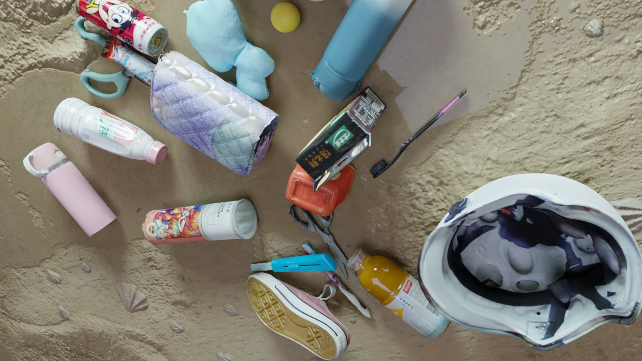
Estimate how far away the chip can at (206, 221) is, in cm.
84.9
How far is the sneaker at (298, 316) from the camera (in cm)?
85.3
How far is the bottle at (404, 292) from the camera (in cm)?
76.3
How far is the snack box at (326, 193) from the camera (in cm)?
71.1
